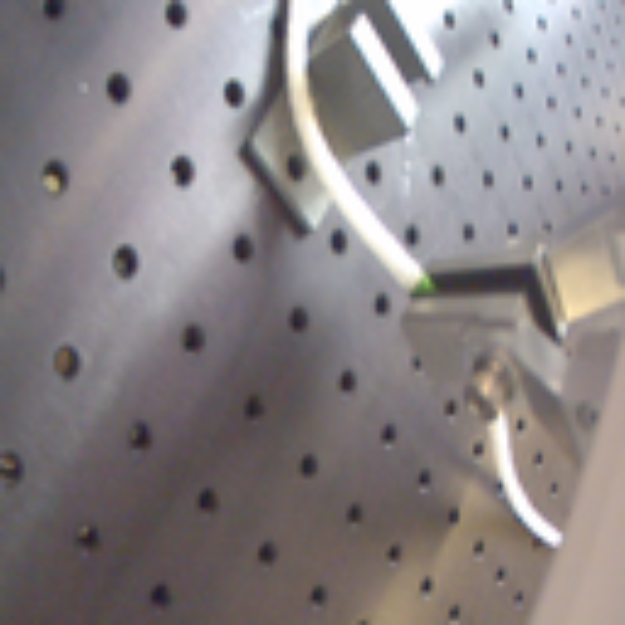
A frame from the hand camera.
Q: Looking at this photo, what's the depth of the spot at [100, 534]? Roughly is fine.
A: about 123 mm
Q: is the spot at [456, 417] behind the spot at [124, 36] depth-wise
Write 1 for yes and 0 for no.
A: 1
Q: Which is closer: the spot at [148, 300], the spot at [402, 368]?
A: the spot at [148, 300]
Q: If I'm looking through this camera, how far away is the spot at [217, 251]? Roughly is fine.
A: about 143 mm
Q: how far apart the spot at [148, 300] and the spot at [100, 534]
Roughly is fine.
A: about 49 mm
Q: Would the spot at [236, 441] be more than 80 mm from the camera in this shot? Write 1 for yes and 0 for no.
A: 1
